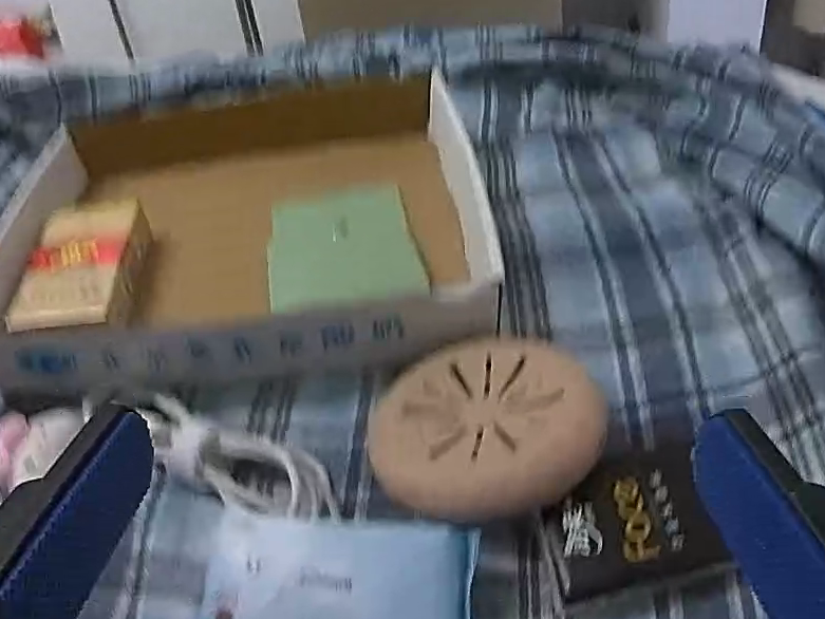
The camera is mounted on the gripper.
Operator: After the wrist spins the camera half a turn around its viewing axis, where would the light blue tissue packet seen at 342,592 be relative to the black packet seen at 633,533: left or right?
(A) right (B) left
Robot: A
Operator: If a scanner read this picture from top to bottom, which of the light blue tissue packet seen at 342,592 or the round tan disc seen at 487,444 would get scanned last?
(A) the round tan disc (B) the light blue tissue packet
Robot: B
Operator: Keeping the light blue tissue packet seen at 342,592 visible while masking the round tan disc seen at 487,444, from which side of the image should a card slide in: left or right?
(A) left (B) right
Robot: B
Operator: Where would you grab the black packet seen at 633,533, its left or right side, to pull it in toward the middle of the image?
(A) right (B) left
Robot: B
